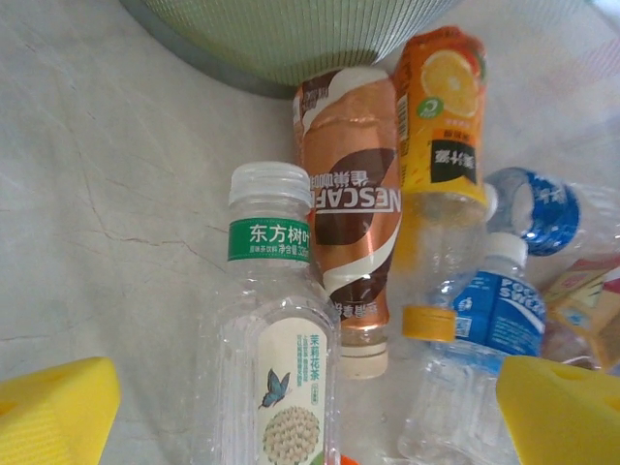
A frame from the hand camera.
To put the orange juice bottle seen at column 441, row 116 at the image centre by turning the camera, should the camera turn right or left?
right
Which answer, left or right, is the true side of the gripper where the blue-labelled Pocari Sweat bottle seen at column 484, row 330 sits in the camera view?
right
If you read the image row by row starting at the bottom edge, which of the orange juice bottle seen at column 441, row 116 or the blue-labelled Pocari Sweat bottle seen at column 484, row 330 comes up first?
the blue-labelled Pocari Sweat bottle
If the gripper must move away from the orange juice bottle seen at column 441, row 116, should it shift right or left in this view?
left
